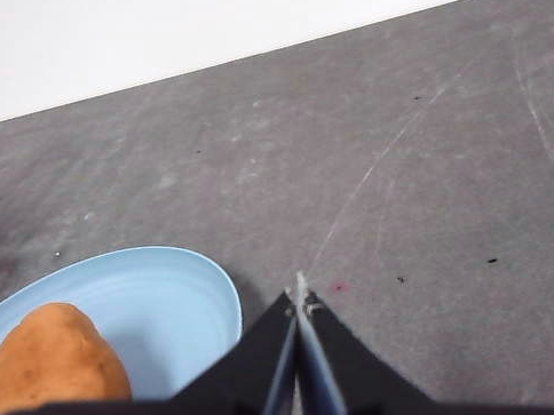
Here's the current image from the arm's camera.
Find the depth of point (x=197, y=281). Answer: The distance between the lens and point (x=197, y=281) is 0.33 meters.
I want to know how far point (x=525, y=326) is from the camera. Answer: In this image, the depth of point (x=525, y=326) is roughly 0.25 meters.
From this vantage point, how far off is point (x=248, y=102)? Answer: Measured from the camera, point (x=248, y=102) is 0.60 meters away.
the depth at point (x=21, y=113)? Answer: By my estimate, point (x=21, y=113) is 0.83 meters from the camera.
Is point (x=310, y=165) more distant from the camera than 0.73 meters? Yes or no? Answer: No.
Estimate depth: point (x=200, y=165). Answer: The distance between the camera and point (x=200, y=165) comes out to 0.50 meters.
